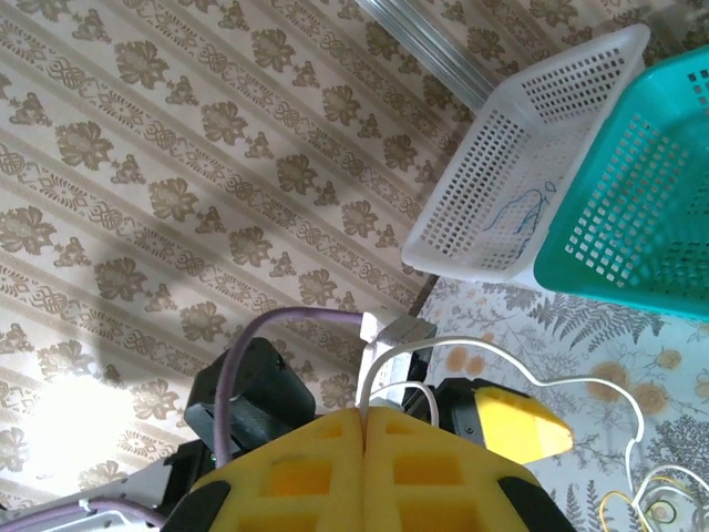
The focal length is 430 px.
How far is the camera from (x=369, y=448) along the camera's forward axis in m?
0.073

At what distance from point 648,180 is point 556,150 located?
0.743 ft

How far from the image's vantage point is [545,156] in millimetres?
667

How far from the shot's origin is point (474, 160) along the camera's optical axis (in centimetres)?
69.4

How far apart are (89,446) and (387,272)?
547 millimetres

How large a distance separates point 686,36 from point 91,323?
873mm

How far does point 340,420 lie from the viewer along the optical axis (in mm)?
83

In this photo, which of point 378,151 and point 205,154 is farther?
point 378,151

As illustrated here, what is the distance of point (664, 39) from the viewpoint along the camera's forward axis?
53.5 cm

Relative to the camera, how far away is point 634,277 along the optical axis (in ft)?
1.423

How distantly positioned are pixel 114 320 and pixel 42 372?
117 millimetres

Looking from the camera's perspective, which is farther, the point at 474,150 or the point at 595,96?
the point at 474,150

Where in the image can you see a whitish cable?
[451,340]

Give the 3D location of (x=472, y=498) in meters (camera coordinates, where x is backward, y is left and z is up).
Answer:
(-0.059, -0.016, -0.032)

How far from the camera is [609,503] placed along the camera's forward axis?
0.357 m

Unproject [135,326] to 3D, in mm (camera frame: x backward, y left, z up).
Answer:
(-650, 336, -92)

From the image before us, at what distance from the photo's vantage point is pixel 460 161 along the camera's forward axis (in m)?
0.686

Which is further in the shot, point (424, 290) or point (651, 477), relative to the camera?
point (424, 290)
